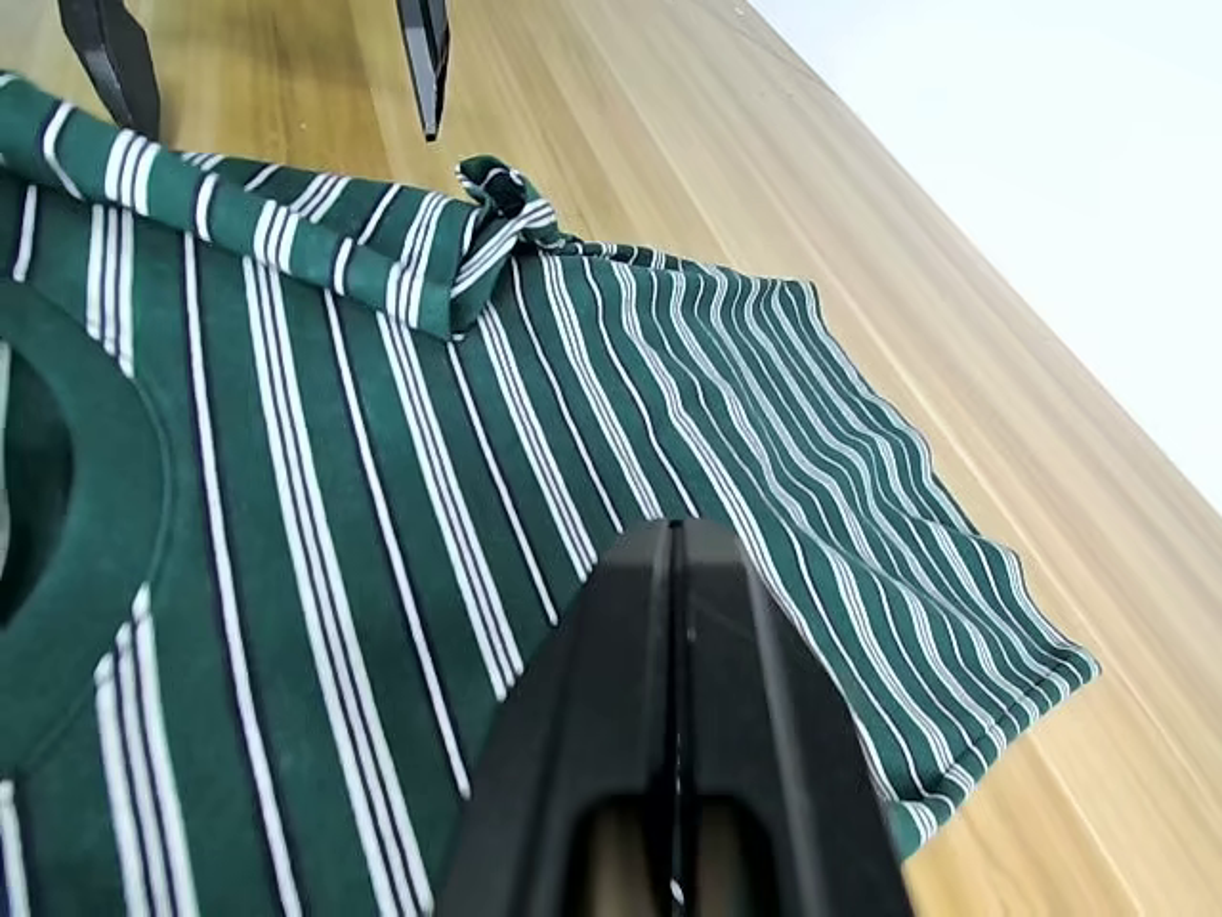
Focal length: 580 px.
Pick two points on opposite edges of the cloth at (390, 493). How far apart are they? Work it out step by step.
True size ~ 38.9 cm
Endpoints: (67, 493), (948, 493)
Size in pixels = 948 - 67 = 881 px
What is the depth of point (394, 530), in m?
0.164
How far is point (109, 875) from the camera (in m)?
0.103
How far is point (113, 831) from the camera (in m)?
0.107
